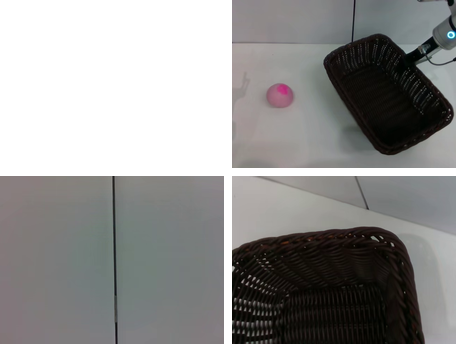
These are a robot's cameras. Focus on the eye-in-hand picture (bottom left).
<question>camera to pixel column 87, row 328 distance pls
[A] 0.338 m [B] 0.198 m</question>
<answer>A</answer>
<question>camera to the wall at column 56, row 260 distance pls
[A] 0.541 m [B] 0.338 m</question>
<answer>B</answer>
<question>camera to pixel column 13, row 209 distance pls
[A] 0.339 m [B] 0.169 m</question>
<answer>A</answer>
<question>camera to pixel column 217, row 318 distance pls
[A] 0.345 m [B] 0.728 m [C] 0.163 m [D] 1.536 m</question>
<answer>A</answer>
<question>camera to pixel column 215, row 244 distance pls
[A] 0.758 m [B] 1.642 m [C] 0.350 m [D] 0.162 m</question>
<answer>C</answer>
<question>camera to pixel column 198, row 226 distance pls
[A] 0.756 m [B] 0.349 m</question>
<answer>B</answer>
